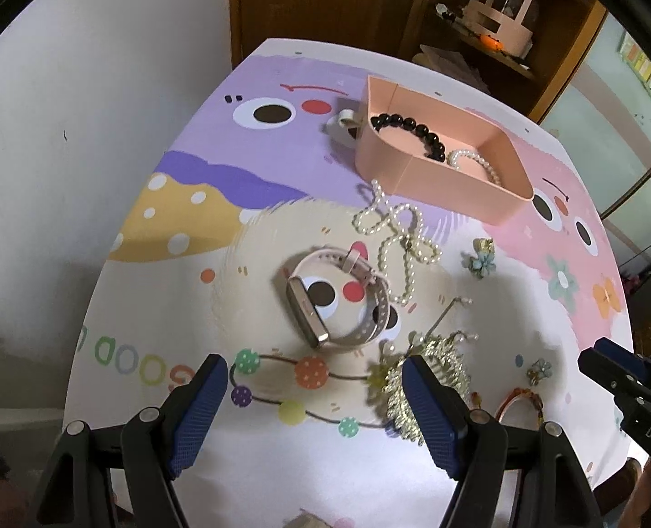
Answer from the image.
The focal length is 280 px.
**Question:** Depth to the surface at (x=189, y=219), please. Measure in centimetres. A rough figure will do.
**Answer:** Looks like 19 cm.

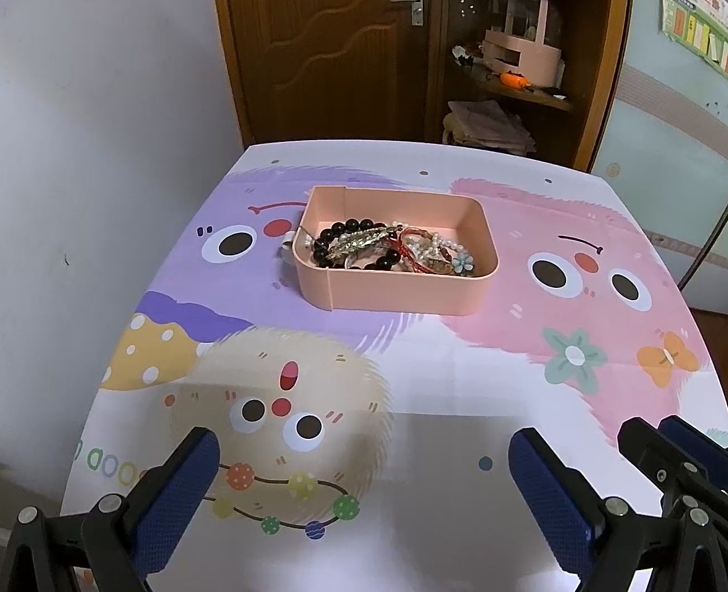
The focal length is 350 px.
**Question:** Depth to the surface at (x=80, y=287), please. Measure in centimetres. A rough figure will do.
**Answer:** Looks like 63 cm.

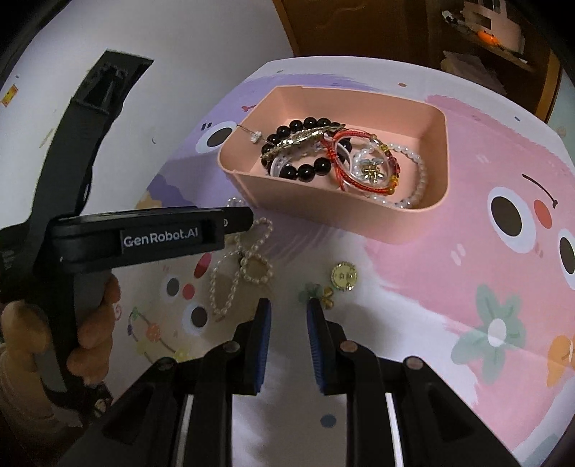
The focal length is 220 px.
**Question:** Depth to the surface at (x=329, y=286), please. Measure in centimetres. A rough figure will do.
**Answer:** Looks like 15 cm.

